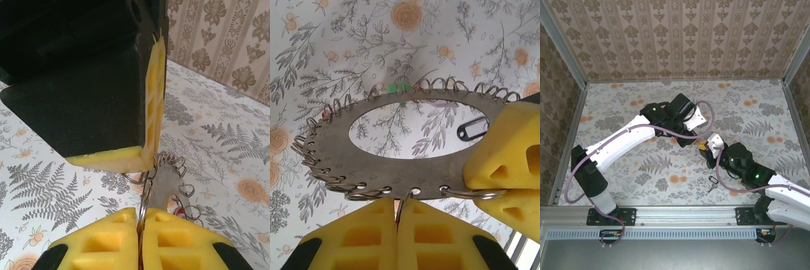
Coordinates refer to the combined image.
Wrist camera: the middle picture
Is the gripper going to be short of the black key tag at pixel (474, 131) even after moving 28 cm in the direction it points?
nope

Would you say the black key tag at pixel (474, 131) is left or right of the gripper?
right

